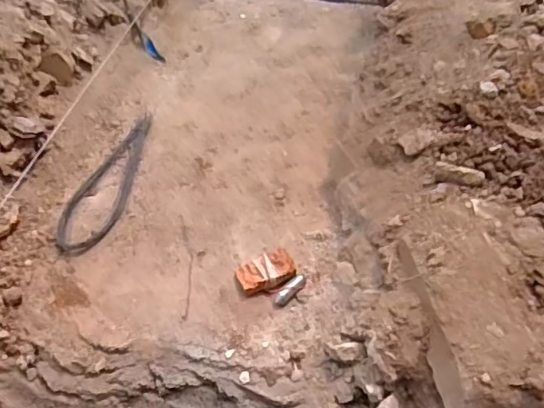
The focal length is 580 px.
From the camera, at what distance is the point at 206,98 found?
1472 millimetres

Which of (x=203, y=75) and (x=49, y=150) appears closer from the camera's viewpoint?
(x=49, y=150)

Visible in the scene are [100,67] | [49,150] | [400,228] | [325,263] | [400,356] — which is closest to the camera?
[400,356]

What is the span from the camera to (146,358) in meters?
0.98

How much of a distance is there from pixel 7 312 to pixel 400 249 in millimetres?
688

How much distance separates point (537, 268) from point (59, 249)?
2.706ft

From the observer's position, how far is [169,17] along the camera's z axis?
1732 mm

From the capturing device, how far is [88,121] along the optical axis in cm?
133.1

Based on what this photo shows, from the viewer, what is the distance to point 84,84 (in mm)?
1416

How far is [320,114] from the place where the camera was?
57.21 inches

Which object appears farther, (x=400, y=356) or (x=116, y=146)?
(x=116, y=146)

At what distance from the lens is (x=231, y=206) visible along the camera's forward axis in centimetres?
118.9

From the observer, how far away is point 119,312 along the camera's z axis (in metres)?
1.01

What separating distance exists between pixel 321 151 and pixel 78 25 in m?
0.69

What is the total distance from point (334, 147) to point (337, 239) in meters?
0.26

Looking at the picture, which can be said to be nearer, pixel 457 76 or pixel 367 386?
pixel 367 386

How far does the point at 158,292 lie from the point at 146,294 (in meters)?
0.02

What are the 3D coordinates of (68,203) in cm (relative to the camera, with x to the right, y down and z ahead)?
(-41.2, -0.1, 116.6)

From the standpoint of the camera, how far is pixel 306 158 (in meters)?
1.32

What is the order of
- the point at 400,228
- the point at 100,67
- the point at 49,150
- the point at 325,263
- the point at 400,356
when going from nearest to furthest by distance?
the point at 400,356
the point at 400,228
the point at 325,263
the point at 49,150
the point at 100,67

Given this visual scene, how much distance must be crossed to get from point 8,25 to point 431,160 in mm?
910

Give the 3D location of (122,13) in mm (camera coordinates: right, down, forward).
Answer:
(-397, -506, 1533)

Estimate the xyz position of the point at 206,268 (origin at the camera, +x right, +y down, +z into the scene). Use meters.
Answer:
(-0.121, 0.120, 1.076)
